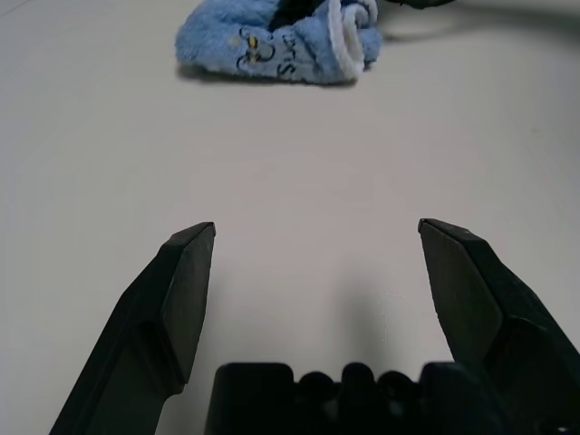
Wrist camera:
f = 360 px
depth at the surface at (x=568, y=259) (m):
0.211
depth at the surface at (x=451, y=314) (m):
0.105
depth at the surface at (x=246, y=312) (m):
0.193
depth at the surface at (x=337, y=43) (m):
0.288
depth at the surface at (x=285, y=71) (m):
0.312
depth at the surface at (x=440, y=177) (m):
0.252
